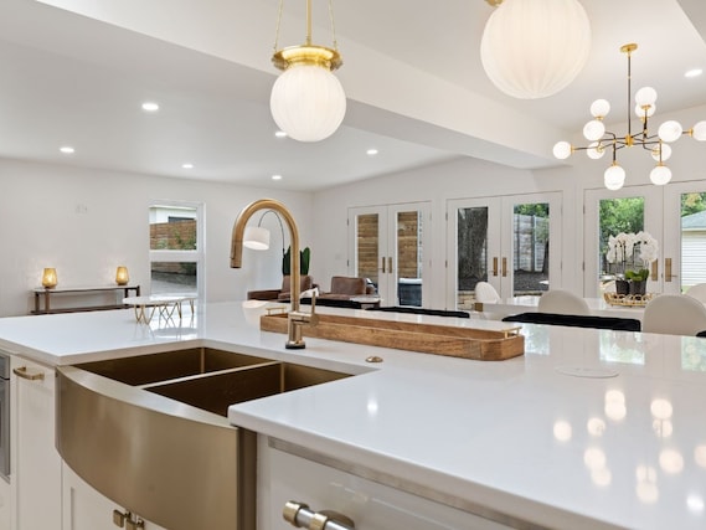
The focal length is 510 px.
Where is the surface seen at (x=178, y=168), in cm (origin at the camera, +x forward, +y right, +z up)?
(688, -235, 130)

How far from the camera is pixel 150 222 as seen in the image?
24.3 ft

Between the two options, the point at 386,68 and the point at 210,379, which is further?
the point at 386,68

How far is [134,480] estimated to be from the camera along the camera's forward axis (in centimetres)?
105

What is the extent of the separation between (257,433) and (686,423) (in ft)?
2.28

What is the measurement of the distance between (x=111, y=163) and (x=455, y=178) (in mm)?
4660

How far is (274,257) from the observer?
29.3 feet

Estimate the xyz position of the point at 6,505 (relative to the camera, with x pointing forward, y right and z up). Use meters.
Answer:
(1.67, -1.13, -0.78)

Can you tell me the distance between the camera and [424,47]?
3490 millimetres

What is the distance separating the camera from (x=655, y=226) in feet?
18.8

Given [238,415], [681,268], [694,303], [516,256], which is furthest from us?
[516,256]

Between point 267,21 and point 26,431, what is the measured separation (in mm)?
2319

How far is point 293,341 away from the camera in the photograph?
4.75 feet

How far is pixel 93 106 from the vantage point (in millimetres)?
4383

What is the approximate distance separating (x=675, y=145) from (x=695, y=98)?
61 centimetres

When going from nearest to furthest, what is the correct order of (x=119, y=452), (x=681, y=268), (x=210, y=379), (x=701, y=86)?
(x=119, y=452)
(x=210, y=379)
(x=701, y=86)
(x=681, y=268)

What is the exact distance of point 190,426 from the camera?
3.09 ft

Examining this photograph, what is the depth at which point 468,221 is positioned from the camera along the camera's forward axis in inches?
291

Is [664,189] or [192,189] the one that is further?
[192,189]

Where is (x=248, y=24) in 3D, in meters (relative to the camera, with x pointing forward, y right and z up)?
(2.76, -0.56, 1.30)

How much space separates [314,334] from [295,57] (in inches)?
37.1

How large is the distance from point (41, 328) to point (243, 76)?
1.71 metres

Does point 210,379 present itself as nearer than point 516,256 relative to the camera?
Yes
